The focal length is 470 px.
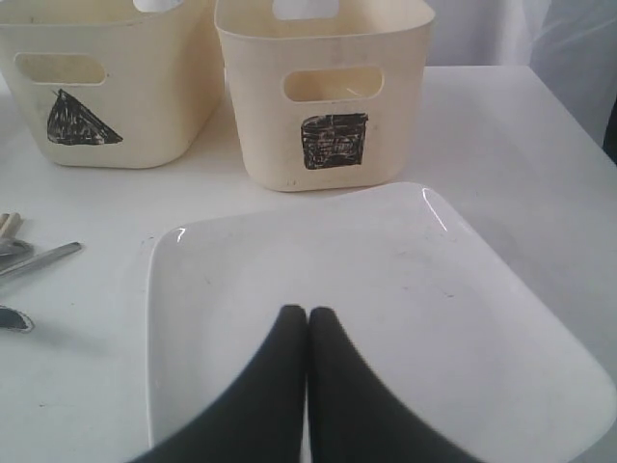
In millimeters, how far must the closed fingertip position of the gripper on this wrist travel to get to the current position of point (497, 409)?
208

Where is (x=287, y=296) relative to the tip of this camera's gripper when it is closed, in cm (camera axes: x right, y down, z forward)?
(-1.4, 3.3, 23.6)

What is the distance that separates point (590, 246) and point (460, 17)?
51.6 cm

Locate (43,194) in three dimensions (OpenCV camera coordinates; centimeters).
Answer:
(-26.8, -1.7, 48.8)

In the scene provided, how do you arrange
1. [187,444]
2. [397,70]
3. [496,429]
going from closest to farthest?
[187,444] < [496,429] < [397,70]

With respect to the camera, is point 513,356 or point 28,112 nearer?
point 513,356

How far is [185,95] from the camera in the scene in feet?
1.663

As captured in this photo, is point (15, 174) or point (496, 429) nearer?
point (496, 429)

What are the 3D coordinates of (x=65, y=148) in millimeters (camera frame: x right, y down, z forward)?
(-250, -65, 495)

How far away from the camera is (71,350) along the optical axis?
1.078ft

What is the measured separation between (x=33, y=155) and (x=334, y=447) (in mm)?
595

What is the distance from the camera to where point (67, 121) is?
467mm

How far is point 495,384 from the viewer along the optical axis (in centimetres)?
28.9

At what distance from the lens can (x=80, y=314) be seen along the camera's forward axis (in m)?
0.354

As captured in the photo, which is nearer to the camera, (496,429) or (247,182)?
(496,429)

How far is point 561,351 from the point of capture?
299mm

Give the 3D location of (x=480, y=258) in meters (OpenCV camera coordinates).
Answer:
(0.135, 0.038, 0.372)

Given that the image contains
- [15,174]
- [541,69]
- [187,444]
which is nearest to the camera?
[187,444]

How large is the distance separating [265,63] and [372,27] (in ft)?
0.737

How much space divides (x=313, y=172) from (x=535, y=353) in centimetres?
23.7

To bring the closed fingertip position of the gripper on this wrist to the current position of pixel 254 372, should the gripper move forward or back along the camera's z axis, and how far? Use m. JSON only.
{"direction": "back", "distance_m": 0.037}

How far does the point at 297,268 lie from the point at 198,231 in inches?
3.91

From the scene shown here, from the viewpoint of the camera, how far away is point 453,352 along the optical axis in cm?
30.9

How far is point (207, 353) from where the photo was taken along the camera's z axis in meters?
0.319

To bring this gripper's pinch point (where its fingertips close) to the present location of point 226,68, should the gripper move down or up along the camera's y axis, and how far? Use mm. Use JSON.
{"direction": "up", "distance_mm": 151}

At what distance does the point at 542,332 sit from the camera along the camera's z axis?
12.31 inches

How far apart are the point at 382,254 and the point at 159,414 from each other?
0.657 feet
